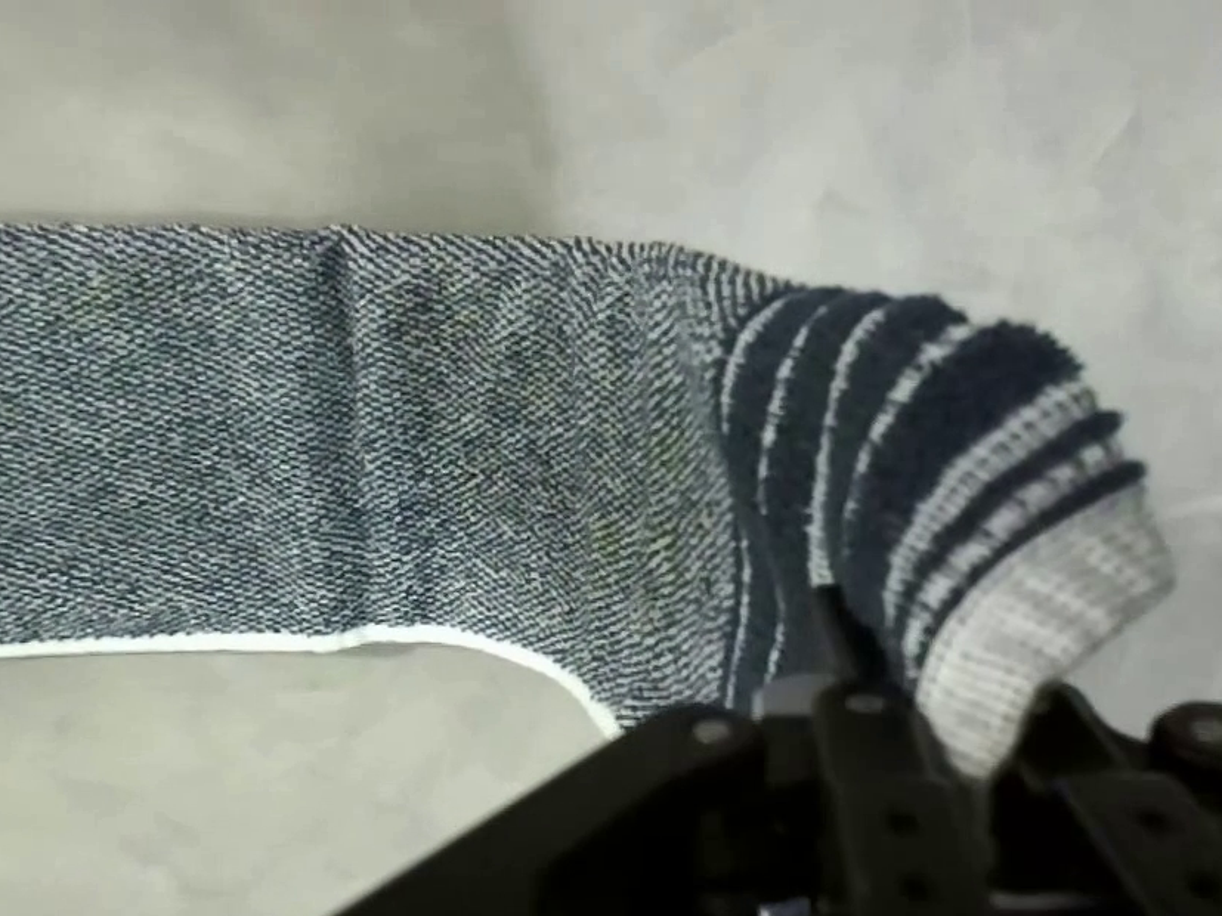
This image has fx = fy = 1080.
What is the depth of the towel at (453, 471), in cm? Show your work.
Real size ≈ 15.1 cm
Endpoints: (439, 641), (473, 239)
Apparent size = √((473 − 439)² + (641 − 239)²) = 403 px
Distance = focal length × real size / apparent size = 1080 × 15.1 / 403 = 40.5 cm
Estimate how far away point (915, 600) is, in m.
0.133
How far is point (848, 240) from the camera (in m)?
0.403
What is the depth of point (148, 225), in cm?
36.1
